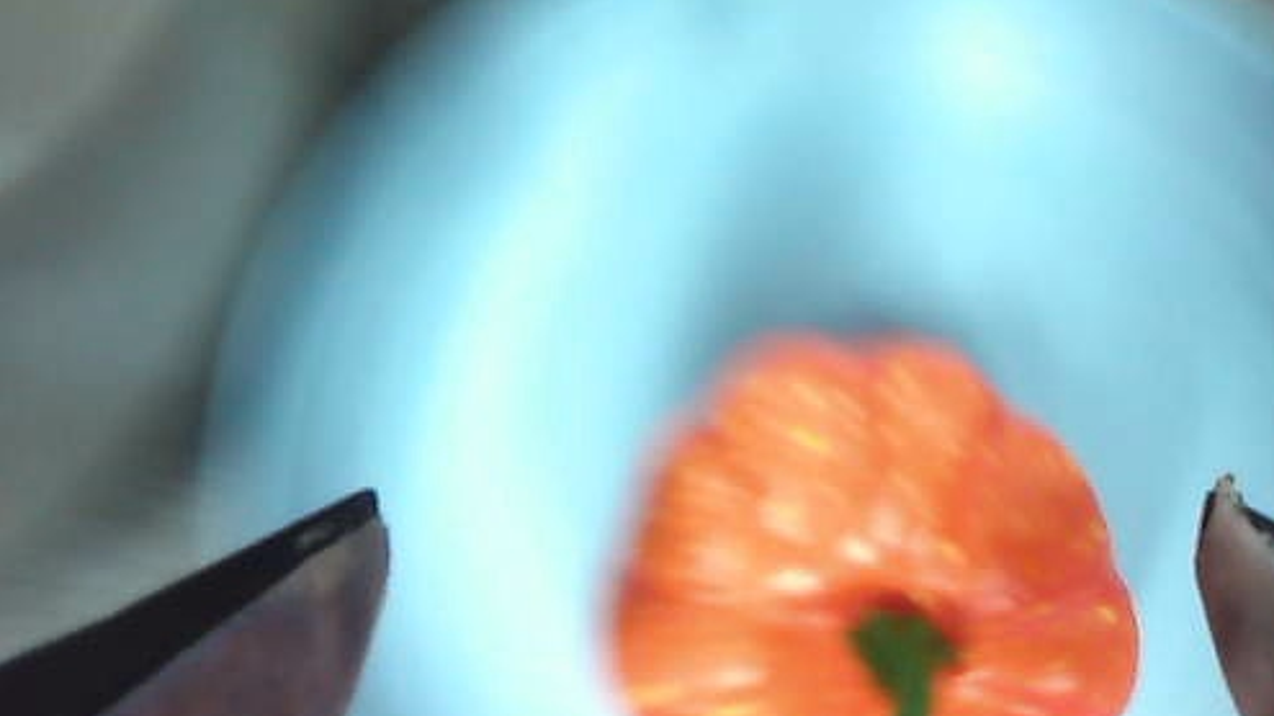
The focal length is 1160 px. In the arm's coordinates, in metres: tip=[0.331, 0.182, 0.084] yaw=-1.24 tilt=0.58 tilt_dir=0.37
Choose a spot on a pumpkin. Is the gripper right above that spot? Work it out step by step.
Pumpkin: pixel (858, 588)
Where the gripper would land: (799, 524)
Gap right in the image: about 0.008 m
Gap up in the image: about -0.008 m
Image right, in the arm's axes = (cos(yaw), sin(yaw)) = (cos(-1.24), sin(-1.24)) = (0.325, -0.946)
Image up, in the arm's axes = (-sin(yaw), cos(yaw)) = (0.946, 0.325)
Move = gap right * image right + gap up * image up = 0.008 * (0.325, -0.946) + (-0.008) * (0.946, 0.325) = (-0.005, -0.010) m
Goal = tip + move = (0.331, 0.182) + (-0.005, -0.010) = (0.326, 0.172) m
Length of the move = sqrt((-0.005)^2 + (-0.010)^2) = 0.011 m
Lined up (within 0.02 m)? 0.011 < 0.02, so yes
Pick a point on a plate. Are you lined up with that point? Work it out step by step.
Plate: pixel (858, 124)
Where the gripper would land: (799, 524)
Gap right in the image: about 0.010 m
Gap up in the image: about 0.074 m
Image right, in the arm's axes = (cos(yaw), sin(yaw)) = (cos(-1.24), sin(-1.24)) = (0.325, -0.946)
Image up, in the arm's axes = (-sin(yaw), cos(yaw)) = (0.946, 0.325)
Move = gap right * image right + gap up * image up = 0.010 * (0.325, -0.946) + 0.074 * (0.946, 0.325) = (0.073, 0.015) m
Goal = tip + move = (0.331, 0.182) + (0.073, 0.015) = (0.404, 0.197) m
Length of the move = sqrt(0.073^2 + 0.015^2) = 0.075 m
Lined up (within 0.02 m)? 0.075 >= 0.02, so no
